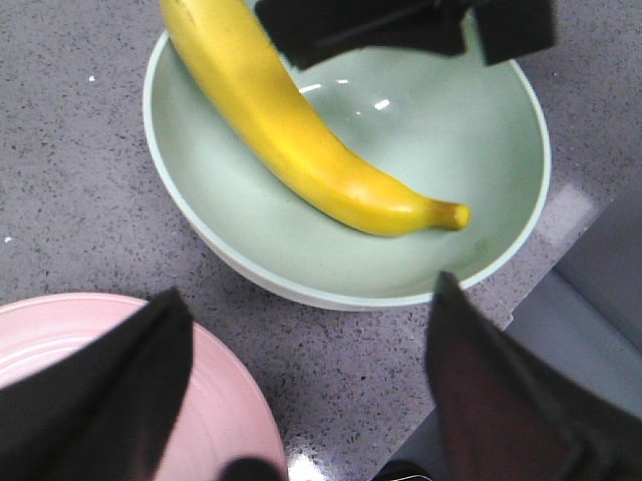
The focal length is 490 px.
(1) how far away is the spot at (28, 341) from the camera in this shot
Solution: 24.1 cm
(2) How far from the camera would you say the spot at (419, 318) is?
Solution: 29.7 cm
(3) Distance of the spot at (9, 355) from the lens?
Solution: 23.9 cm
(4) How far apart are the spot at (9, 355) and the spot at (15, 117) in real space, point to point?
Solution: 14.8 cm
